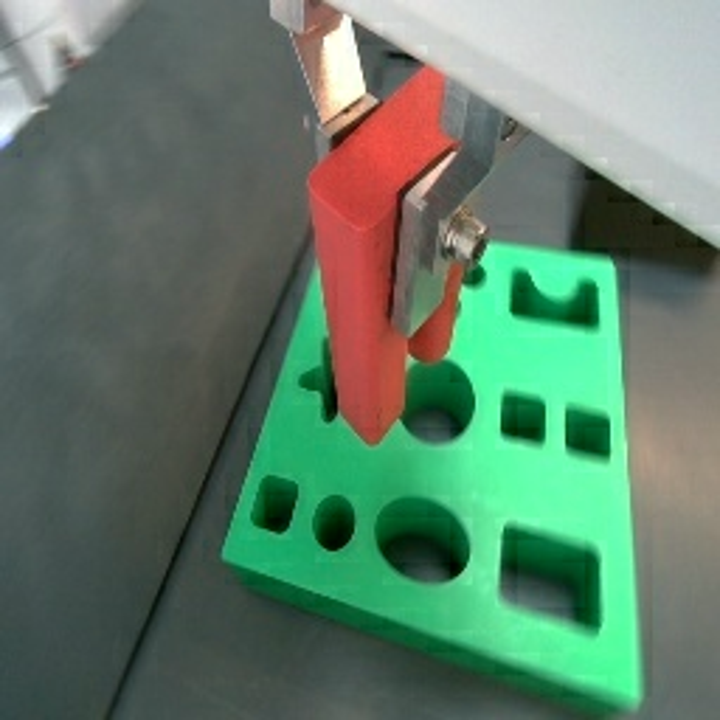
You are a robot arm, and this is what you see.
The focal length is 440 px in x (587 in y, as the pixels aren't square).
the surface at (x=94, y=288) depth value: 312mm
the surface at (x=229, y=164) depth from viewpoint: 404mm
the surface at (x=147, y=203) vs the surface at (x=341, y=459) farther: the surface at (x=147, y=203)
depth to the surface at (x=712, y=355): 344mm
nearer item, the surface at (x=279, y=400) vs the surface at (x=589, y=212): the surface at (x=279, y=400)
